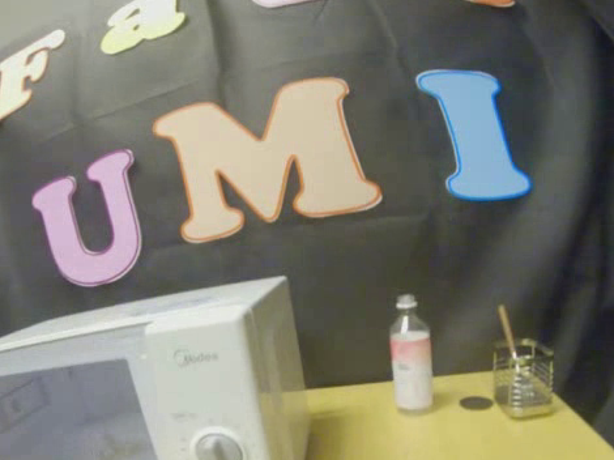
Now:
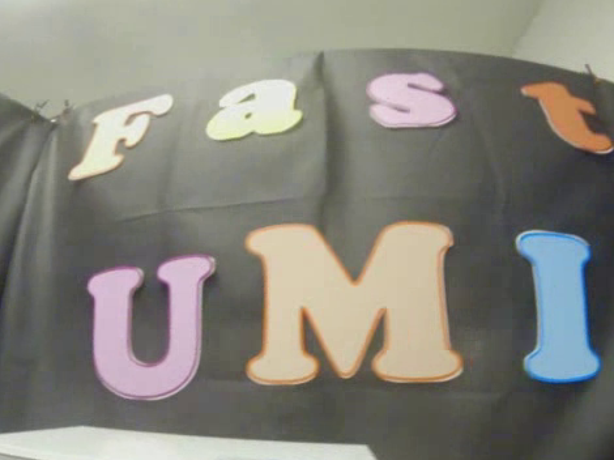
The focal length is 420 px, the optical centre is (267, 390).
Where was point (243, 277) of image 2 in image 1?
[160, 159]
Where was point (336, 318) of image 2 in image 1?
[250, 173]
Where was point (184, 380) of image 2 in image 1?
[133, 257]
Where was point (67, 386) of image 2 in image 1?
[40, 296]
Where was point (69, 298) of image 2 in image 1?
[20, 218]
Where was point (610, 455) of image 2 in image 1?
[559, 273]
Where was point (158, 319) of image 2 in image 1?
[98, 213]
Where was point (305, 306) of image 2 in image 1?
[219, 169]
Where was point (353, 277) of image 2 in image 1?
[258, 136]
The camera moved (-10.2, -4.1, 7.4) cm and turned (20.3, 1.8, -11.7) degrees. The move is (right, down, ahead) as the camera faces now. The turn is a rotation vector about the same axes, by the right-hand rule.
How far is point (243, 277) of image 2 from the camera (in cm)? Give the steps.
Match in image 1: (160, 159)
Lens distortion: too large to triangulate
Estimated depth ≈ 71.8 cm
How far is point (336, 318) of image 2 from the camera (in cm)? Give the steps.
Match in image 1: (250, 173)
Lens distortion: too large to triangulate
Estimated depth ≈ 67.6 cm
